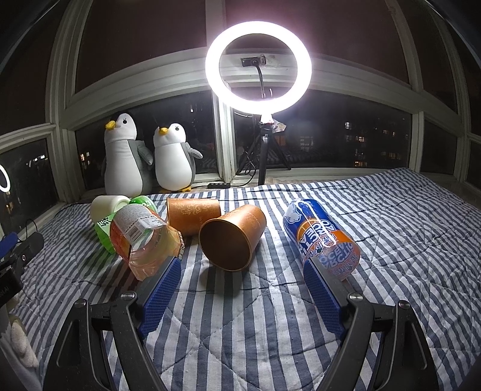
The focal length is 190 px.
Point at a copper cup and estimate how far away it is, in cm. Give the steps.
Pixel: (188, 215)
Opposite edges: (193, 235), (194, 198)
Size in pixels = √((194 − 193)² + (235 − 198)²) = 37 px
Real size ≈ 5.7 cm
Depth = focal length × real size / size in pixels = 190 × 5.7 / 37 = 29.3 cm
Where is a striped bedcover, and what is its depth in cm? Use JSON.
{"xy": [251, 329], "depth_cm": 15.1}
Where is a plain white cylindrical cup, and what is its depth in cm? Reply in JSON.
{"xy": [104, 205], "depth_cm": 30.2}
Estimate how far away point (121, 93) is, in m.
0.433
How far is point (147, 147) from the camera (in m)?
0.536
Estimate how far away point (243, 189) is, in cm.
47.4
